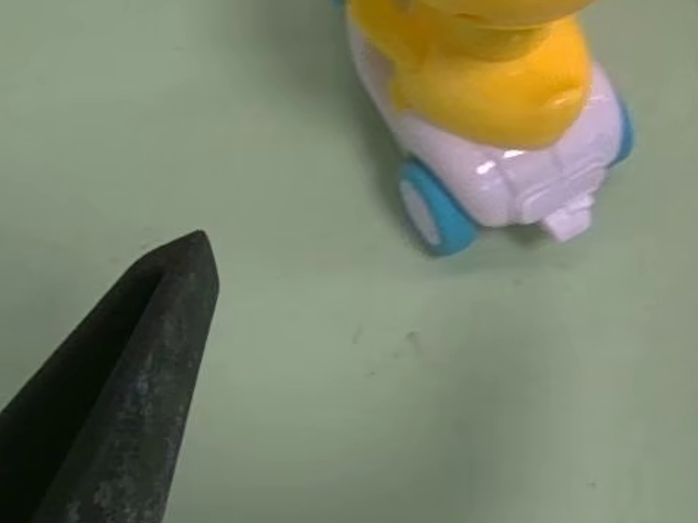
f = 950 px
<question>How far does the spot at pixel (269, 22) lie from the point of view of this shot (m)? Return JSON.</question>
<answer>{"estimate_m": 0.265}</answer>
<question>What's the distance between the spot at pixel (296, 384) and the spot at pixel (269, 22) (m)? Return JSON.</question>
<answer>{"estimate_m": 0.101}</answer>
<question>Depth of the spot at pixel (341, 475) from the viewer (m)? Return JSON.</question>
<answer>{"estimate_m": 0.218}</answer>
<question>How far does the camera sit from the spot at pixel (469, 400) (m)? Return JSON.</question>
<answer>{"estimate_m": 0.223}</answer>
